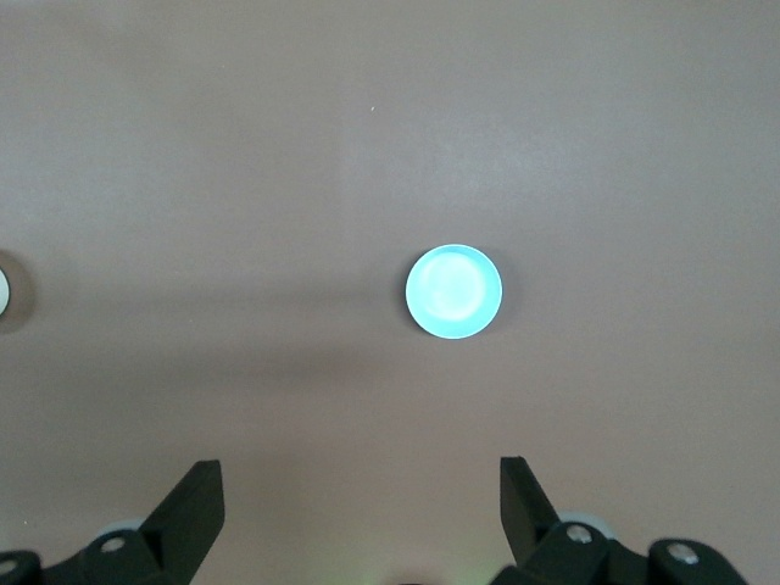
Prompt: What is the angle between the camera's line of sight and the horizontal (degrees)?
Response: 81

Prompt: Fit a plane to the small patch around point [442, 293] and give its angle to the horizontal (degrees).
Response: 0

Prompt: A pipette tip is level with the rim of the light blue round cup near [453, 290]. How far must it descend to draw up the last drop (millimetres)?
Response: 21

